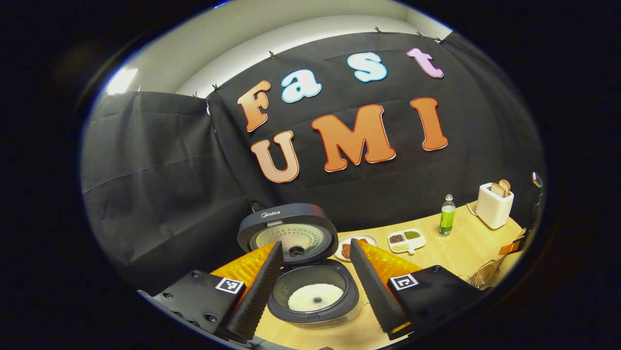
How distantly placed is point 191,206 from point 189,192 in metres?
0.090

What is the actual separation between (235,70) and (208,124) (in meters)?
0.565

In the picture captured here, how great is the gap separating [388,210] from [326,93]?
2.548 feet

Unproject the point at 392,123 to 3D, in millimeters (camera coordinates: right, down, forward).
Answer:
(389, -292, 627)

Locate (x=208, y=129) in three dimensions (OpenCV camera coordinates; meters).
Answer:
(-0.789, -0.414, 0.950)

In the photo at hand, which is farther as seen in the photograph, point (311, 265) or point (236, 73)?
point (236, 73)

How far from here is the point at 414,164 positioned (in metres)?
0.645

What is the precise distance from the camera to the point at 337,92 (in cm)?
66.6

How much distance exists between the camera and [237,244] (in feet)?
2.742

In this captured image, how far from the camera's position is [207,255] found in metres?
0.589

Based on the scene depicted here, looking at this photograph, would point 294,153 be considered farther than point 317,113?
Yes

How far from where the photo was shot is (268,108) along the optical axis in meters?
0.827

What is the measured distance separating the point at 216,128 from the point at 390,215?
1384 millimetres

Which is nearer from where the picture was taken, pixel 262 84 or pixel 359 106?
pixel 359 106

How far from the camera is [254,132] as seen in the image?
904 millimetres

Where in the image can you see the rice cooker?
(313,296)

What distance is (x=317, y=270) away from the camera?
396 mm

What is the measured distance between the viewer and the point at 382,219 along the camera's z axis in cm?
78.0
